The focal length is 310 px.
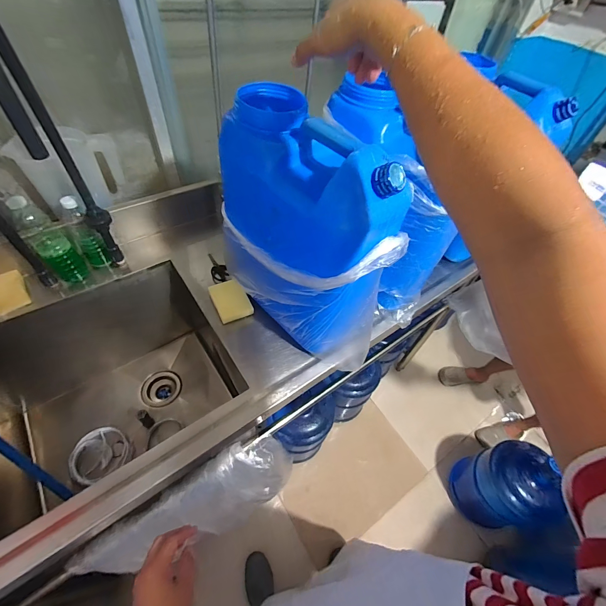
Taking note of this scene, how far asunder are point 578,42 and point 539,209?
5.609 ft

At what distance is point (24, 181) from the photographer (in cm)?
73.7

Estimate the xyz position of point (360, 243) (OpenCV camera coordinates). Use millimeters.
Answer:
(78, -81, 415)

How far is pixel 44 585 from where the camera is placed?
0.636 m

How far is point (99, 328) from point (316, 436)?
2.730 feet

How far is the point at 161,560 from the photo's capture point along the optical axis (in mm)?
405

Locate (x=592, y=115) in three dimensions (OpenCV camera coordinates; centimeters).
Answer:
(118.9, -77.1, 125.5)

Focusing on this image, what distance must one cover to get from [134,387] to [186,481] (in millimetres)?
403

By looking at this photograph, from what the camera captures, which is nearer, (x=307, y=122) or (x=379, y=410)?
(x=307, y=122)

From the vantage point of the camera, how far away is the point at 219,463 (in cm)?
79.8

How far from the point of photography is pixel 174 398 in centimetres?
95.8

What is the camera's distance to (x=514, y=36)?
1.235m

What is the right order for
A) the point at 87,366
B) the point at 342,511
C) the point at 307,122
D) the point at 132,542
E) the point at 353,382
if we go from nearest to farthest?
1. the point at 307,122
2. the point at 132,542
3. the point at 87,366
4. the point at 353,382
5. the point at 342,511

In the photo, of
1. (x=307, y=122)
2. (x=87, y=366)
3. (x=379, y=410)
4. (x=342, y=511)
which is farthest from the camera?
(x=379, y=410)

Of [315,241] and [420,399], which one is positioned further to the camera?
[420,399]

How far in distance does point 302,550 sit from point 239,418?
91.7 cm

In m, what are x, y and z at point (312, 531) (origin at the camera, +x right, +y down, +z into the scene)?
(0.038, 0.924, 1.235)

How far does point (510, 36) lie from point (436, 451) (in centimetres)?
178.7

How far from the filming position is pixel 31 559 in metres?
0.454

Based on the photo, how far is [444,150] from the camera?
24.3 cm

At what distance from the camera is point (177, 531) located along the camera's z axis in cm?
44.9

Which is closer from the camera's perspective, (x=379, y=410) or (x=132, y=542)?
(x=132, y=542)

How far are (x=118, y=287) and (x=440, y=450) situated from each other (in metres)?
1.461
